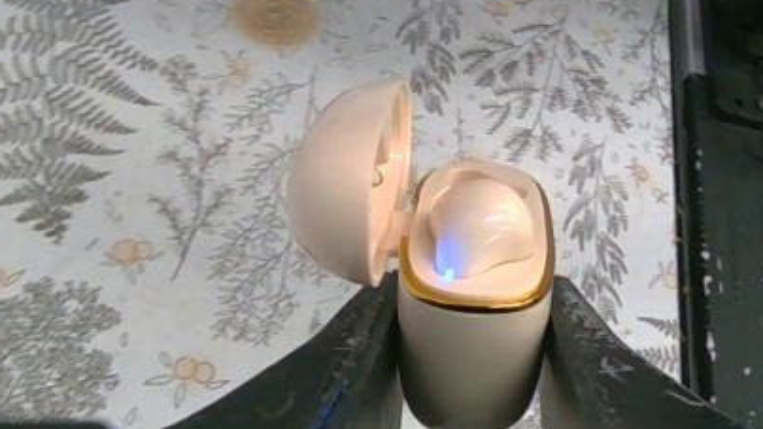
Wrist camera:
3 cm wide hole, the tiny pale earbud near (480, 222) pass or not yes
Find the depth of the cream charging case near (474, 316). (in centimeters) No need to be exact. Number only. 11
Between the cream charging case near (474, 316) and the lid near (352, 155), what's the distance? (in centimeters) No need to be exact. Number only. 3
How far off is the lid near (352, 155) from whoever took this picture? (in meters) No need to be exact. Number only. 0.11
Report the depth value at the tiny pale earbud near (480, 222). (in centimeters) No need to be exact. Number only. 11
